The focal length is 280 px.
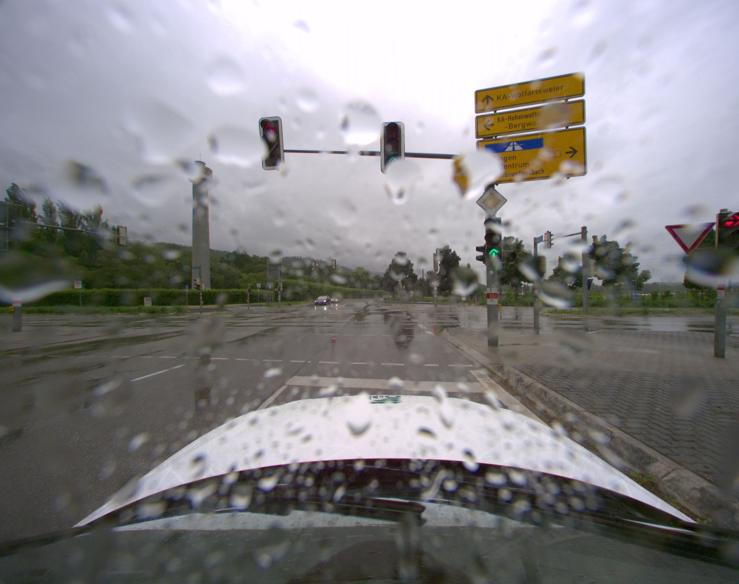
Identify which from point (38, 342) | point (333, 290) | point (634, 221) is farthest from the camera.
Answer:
point (333, 290)

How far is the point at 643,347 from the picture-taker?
731 centimetres

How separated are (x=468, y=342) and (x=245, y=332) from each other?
8.62m

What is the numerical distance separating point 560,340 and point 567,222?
3493 millimetres

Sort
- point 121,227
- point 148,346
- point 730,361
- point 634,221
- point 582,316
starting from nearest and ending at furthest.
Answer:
point 730,361 → point 634,221 → point 148,346 → point 582,316 → point 121,227

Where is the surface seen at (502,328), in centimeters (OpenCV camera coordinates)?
(529, 155, 1146)

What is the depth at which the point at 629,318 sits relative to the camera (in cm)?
1476

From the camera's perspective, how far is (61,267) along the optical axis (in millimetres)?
75899

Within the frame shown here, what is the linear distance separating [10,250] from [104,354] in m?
12.0

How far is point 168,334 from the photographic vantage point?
37.2 ft

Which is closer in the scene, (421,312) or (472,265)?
(472,265)

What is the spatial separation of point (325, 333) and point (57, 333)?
12.3 metres

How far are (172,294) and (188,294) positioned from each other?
2.00 metres

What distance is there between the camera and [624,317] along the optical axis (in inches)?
638

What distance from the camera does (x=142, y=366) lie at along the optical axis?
5.95 m

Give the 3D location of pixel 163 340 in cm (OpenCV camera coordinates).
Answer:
(-745, 173, 975)

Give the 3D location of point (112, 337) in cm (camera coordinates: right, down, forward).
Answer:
(-1038, 185, 1093)

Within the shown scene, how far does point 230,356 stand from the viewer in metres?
6.78

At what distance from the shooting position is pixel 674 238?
6.76m

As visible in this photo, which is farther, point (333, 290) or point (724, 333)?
point (333, 290)

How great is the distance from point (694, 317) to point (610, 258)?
22.8 m

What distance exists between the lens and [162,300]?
140ft

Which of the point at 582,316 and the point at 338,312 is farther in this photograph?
the point at 338,312
